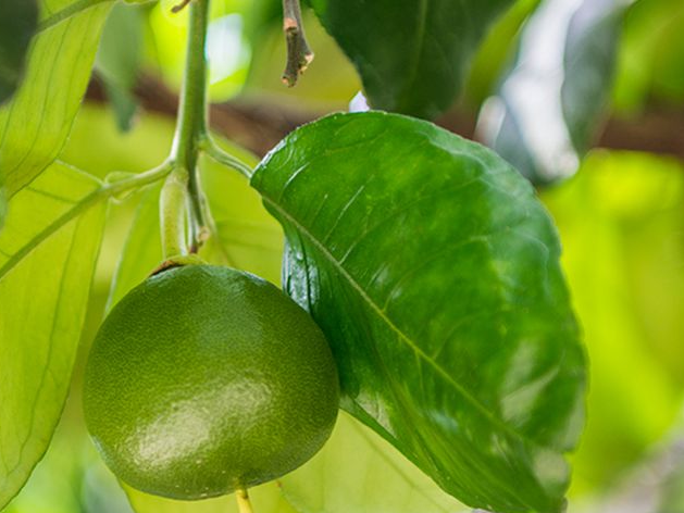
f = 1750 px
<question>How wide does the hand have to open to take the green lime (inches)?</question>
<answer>~1.8 inches.</answer>
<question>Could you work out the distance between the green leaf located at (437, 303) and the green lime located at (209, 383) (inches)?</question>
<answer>~1.7 inches.</answer>
